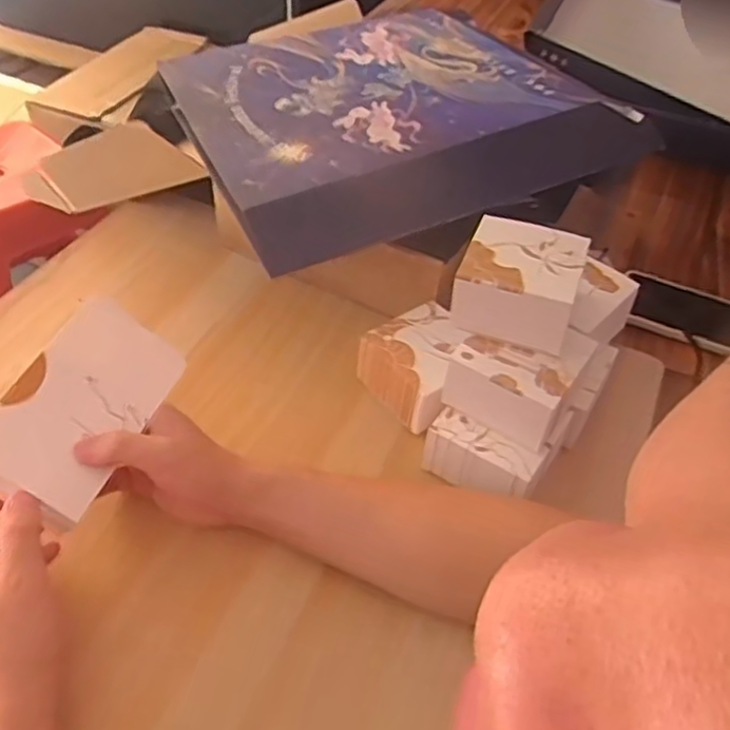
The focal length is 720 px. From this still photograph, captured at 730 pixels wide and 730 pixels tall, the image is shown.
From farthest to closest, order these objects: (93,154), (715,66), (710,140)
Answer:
(715,66) > (710,140) > (93,154)

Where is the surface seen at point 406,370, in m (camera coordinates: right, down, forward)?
(0.034, 0.005, 0.584)

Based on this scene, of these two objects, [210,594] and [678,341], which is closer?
[210,594]

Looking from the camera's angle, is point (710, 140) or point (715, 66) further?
point (715, 66)

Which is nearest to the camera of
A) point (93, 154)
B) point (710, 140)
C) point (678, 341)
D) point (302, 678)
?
point (302, 678)

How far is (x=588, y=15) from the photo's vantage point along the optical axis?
3.798 ft

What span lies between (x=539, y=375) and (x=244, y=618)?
0.271 metres

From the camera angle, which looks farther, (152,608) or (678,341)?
(678,341)

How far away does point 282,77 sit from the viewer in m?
0.789

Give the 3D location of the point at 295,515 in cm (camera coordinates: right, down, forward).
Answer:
(-4.8, 10.4, 49.8)

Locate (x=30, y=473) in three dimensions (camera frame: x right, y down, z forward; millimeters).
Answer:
(-213, 69, 457)

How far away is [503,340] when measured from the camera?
0.537m

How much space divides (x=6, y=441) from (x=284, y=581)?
0.680ft

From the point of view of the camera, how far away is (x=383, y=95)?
733mm

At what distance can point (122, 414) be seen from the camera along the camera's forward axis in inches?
19.78

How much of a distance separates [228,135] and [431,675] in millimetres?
517

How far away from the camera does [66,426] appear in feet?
1.567

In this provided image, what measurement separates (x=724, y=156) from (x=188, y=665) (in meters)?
0.786

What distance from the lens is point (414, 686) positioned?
1.563ft

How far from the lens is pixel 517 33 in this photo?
1145 millimetres

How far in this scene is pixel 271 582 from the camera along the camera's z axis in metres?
0.510

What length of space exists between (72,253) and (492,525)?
0.516 meters

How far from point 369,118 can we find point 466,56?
0.538 ft
